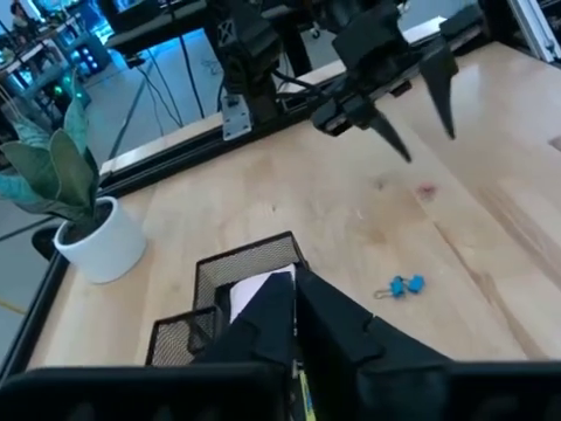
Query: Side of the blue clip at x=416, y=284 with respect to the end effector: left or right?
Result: Right
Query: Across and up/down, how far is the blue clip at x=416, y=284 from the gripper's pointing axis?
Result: Right 129 mm, then down 113 mm
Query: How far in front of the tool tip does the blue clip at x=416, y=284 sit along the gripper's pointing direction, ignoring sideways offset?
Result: 189 mm
